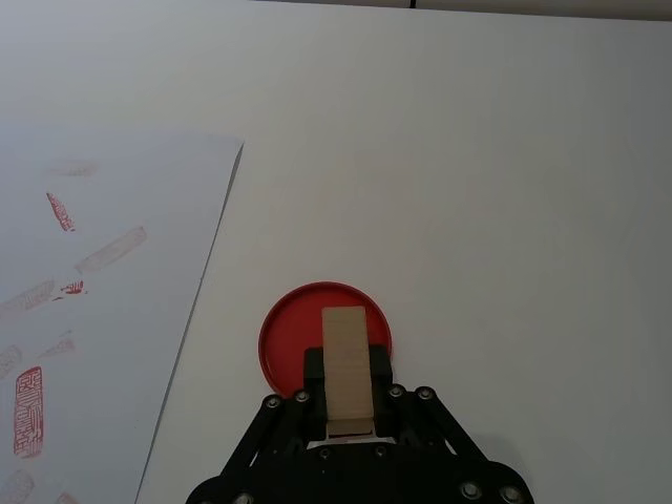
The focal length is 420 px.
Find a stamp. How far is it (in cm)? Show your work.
Pixel: (344, 341)
Opposite edges: (323, 374), (369, 372)
Size in pixels = √((369 - 323)² + (374 - 372)²) = 46 px
Real size ≈ 1.8 cm
Depth = focal length × real size / size in pixels = 420 × 1.8 / 46 = 16.4 cm
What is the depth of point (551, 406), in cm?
19.8
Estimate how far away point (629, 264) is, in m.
0.23
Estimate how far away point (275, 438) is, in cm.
13.2
